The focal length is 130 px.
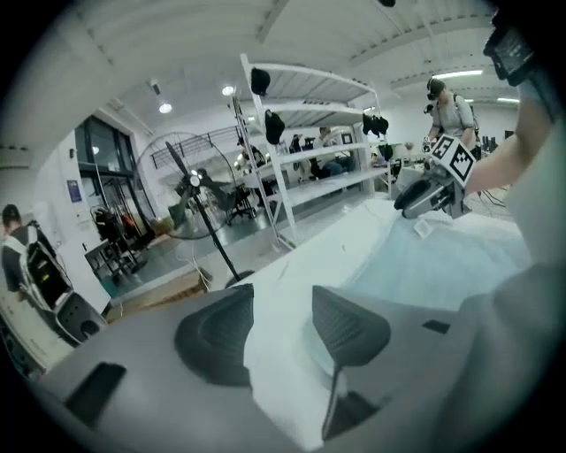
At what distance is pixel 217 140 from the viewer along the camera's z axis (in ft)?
17.510

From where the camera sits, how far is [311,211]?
82.30 inches

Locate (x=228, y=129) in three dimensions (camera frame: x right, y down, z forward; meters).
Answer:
(-2.580, -4.489, 5.370)

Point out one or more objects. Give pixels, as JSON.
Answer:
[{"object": "towel", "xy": [442, 256]}]

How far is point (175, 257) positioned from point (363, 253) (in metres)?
2.369

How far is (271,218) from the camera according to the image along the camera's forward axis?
169.3 centimetres

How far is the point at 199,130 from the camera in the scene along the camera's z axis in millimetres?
4790

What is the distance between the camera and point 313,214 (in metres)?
1.981

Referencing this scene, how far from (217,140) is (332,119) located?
234.37 inches

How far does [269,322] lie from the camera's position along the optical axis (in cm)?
17.5

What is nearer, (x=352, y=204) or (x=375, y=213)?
(x=375, y=213)

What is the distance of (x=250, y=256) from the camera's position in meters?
1.744

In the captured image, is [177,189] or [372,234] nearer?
[372,234]

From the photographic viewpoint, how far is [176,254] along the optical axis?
1.815m

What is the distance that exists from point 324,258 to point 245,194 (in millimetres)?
2420

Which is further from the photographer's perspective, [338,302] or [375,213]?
[375,213]

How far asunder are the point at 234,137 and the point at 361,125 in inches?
229.94

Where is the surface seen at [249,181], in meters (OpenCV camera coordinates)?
(-0.531, -0.674, 2.082)
